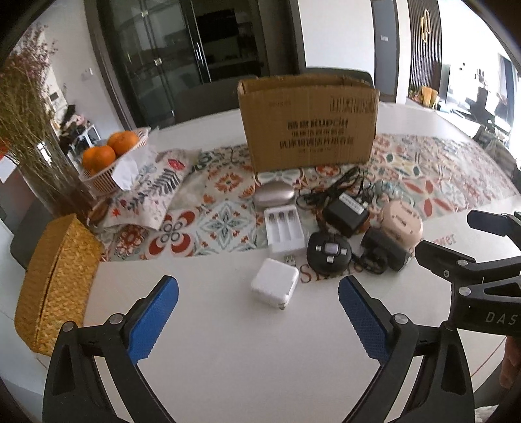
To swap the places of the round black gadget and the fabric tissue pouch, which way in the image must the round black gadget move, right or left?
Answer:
left
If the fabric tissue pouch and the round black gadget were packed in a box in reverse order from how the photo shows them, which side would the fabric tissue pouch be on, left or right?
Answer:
right
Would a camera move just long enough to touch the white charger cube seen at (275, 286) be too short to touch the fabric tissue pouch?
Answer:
yes
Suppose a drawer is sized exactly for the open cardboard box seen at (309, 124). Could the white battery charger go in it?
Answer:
yes
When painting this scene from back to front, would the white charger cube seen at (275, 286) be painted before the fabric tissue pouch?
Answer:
no
